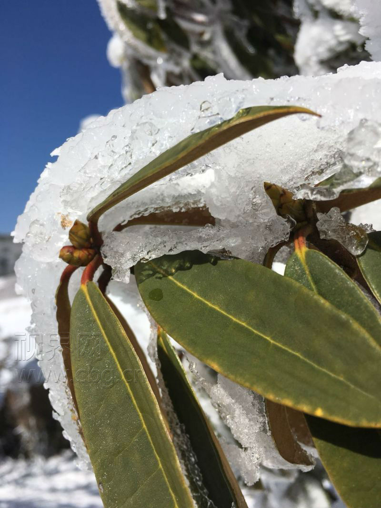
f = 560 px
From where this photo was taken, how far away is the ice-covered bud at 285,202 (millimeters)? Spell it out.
Two hundred millimetres.
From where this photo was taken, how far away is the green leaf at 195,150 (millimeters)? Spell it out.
One hundred seventy-seven millimetres.
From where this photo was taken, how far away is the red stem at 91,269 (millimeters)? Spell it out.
Two hundred sixteen millimetres.
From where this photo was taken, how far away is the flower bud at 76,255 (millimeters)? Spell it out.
Two hundred fifteen millimetres.
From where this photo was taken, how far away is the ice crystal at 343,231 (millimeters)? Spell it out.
One hundred ninety-eight millimetres.
